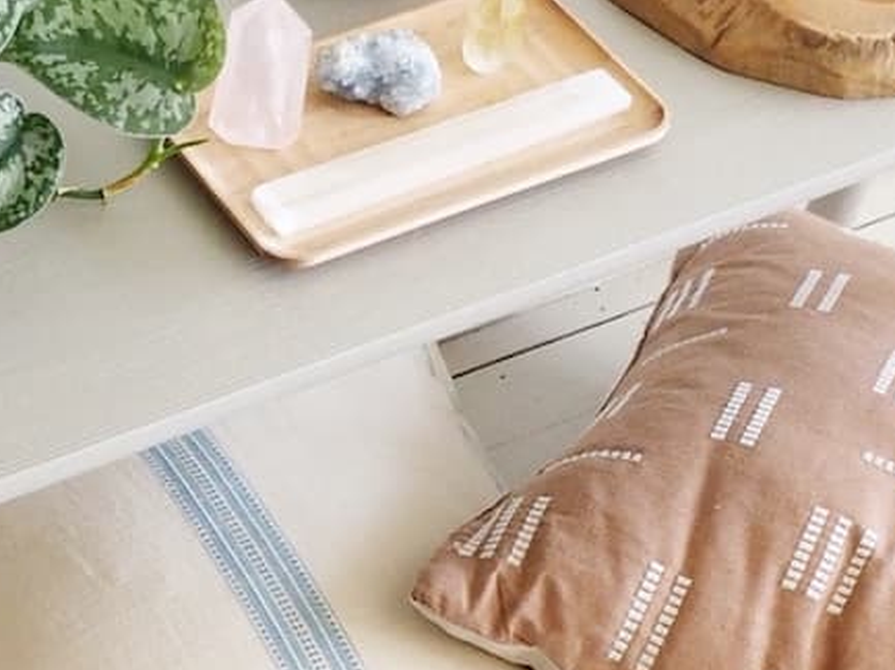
At what distance from the camera does the rectangular wooden tray at (457,98) appear?
[A] 1.66 m
[B] 0.92 m
Answer:
A
